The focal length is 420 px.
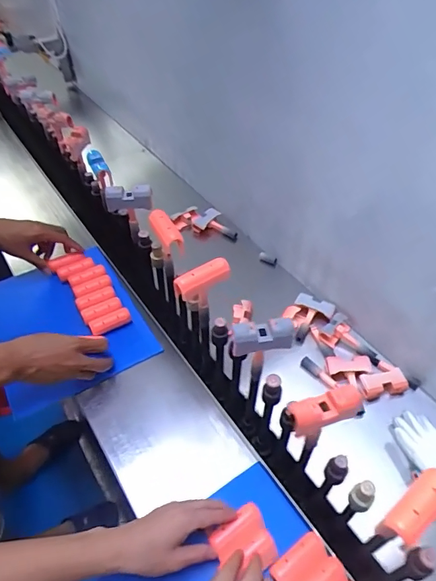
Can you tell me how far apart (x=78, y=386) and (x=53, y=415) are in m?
1.019

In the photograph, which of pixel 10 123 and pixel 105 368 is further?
pixel 10 123

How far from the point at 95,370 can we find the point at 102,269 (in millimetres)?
250

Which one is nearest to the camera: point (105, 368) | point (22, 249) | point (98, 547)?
point (98, 547)

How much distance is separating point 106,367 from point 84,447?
0.947 meters

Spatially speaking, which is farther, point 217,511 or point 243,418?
point 243,418

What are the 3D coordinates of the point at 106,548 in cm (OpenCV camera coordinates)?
(-12.7, 29.3, 48.1)

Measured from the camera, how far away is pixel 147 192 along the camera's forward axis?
69.2 cm

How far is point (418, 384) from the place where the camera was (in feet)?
2.414

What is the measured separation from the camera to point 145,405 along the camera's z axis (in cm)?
85.1

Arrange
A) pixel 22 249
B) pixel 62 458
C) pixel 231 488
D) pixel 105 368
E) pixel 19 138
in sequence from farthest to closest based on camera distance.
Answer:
pixel 62 458
pixel 19 138
pixel 22 249
pixel 105 368
pixel 231 488

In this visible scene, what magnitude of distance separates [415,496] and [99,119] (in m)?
1.407

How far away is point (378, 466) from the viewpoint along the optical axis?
0.677 m

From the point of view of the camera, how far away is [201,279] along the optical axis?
0.554 meters

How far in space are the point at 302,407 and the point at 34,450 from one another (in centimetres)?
121.3

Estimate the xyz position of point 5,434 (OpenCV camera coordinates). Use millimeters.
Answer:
(-771, 524, 1537)

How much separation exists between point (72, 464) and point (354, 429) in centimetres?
109.6

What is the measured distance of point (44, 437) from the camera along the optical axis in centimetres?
145.3

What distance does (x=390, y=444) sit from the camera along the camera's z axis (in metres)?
0.694

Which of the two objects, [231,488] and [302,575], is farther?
[231,488]

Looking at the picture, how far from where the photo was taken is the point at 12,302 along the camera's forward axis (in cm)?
88.3

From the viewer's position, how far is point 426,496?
1.216 ft

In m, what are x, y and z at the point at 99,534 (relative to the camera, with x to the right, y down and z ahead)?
(-0.139, 0.286, 0.496)
